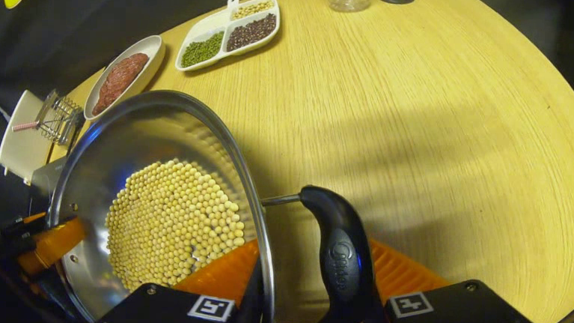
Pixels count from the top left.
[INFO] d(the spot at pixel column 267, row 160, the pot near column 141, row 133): 13.8cm
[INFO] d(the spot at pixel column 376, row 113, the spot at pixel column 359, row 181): 6.5cm
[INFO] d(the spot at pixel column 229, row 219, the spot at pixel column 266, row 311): 10.2cm
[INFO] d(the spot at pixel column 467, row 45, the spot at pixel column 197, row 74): 33.1cm
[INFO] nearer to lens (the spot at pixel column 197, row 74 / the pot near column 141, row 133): the pot near column 141, row 133
